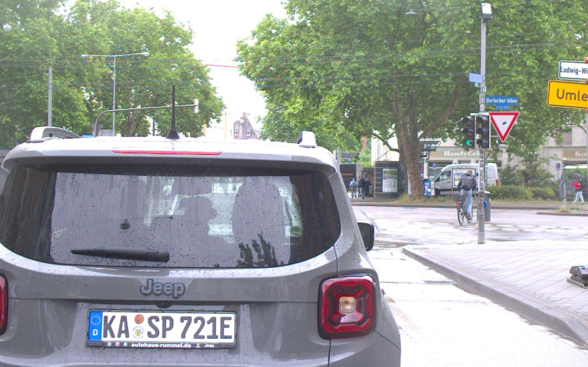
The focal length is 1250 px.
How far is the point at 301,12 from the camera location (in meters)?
75.6

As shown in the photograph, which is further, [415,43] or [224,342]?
[415,43]

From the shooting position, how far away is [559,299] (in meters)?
15.0

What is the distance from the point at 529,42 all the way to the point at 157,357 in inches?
2672

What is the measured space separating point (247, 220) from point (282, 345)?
453 mm

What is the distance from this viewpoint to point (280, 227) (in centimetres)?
447

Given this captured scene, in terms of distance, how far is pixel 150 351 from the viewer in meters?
4.38

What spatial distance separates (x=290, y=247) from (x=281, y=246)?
10 cm

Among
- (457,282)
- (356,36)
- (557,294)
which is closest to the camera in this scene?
(557,294)

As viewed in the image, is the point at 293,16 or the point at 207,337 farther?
the point at 293,16

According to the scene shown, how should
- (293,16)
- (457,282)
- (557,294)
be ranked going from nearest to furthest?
(557,294), (457,282), (293,16)

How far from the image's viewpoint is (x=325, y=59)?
7212 centimetres

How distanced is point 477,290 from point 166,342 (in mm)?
14466

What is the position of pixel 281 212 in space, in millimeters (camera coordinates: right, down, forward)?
(-44, 104, 4418)

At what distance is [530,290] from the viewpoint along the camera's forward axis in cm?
1623

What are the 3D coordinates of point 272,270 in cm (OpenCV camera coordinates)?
(-8, 31, 443)

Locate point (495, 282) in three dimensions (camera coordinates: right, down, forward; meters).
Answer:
(2.85, 1.39, 17.64)

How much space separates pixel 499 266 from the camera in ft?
67.7

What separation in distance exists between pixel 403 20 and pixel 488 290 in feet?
191

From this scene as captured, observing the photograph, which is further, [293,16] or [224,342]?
[293,16]

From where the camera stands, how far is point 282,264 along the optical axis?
14.3 feet

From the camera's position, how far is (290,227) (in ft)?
14.5

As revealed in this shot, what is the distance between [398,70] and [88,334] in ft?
222
